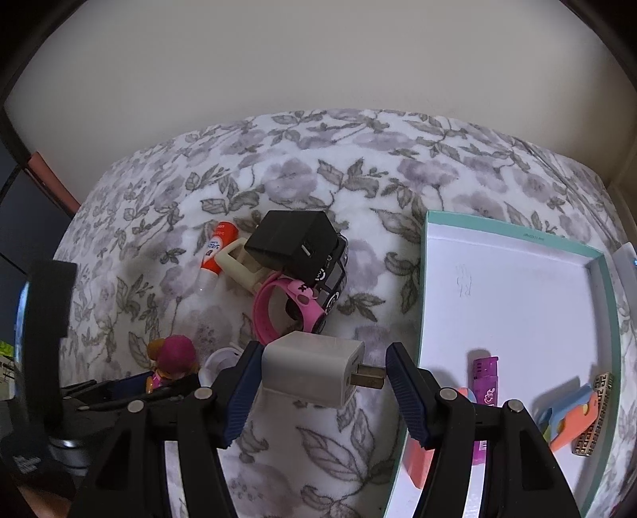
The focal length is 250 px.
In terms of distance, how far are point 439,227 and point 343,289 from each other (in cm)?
9.7

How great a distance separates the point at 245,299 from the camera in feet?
0.667

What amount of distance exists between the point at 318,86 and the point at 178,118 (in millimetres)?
321

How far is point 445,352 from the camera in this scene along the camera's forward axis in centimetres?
15.6

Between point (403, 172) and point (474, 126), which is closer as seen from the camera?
point (403, 172)

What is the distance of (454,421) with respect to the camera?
5.7 cm

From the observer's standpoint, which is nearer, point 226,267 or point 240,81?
point 226,267

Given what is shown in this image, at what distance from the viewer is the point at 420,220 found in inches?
8.19

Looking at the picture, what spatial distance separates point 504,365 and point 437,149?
0.252 meters

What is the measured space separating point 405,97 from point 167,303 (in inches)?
16.66

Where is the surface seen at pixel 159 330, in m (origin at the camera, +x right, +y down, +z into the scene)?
(-0.164, 0.051, 0.204)

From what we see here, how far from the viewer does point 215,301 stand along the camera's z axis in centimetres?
20.8

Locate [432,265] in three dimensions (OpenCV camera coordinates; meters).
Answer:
(0.090, -0.012, 0.186)

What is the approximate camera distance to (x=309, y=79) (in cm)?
29.4

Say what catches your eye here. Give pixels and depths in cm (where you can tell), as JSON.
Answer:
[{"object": "black car", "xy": [337, 275], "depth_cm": 17.1}, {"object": "black adapter", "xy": [293, 239], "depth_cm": 14.7}, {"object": "teal box", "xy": [514, 235], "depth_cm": 16.7}, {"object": "purple lighter", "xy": [485, 389], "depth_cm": 12.8}, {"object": "white band", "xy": [223, 359]}]

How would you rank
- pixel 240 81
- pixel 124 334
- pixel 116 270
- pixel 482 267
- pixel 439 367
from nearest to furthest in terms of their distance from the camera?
pixel 439 367 < pixel 482 267 < pixel 124 334 < pixel 116 270 < pixel 240 81

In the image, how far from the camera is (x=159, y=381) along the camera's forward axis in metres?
0.159

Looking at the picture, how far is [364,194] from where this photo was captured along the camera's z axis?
0.755 ft
